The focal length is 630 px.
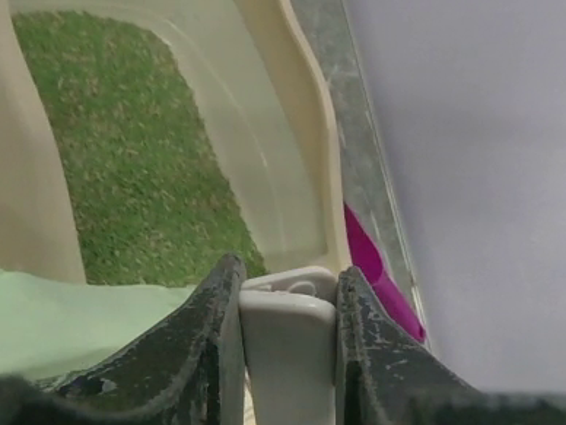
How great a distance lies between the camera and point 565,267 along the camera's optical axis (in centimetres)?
65.7

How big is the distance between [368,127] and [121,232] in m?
0.374

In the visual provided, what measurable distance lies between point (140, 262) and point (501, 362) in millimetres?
453

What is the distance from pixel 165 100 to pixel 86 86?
0.073m

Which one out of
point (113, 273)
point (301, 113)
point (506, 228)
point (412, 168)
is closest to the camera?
point (113, 273)

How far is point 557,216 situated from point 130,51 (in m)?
0.463

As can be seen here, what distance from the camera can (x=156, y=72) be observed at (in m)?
0.553

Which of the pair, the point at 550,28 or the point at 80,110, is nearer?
the point at 80,110

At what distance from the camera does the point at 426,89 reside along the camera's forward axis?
76.8cm

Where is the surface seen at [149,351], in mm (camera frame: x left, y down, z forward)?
(19, 20, 93)

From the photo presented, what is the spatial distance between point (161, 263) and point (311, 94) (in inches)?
6.85

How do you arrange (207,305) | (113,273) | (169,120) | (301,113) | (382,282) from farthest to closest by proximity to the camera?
(382,282)
(169,120)
(301,113)
(113,273)
(207,305)

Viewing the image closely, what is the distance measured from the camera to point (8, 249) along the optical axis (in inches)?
13.12

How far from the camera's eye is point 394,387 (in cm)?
7.8

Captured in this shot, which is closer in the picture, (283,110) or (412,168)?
(283,110)

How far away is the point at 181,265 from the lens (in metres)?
0.503

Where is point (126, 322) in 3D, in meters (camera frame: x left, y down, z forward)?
(0.066, 0.046, 0.270)

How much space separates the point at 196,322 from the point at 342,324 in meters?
0.026

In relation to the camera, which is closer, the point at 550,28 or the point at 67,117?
the point at 67,117

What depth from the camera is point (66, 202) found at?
1.064ft

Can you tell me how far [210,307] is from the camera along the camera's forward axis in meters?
0.112

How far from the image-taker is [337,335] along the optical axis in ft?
0.405

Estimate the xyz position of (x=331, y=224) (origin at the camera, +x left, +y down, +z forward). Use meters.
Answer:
(-0.039, 0.009, 0.498)
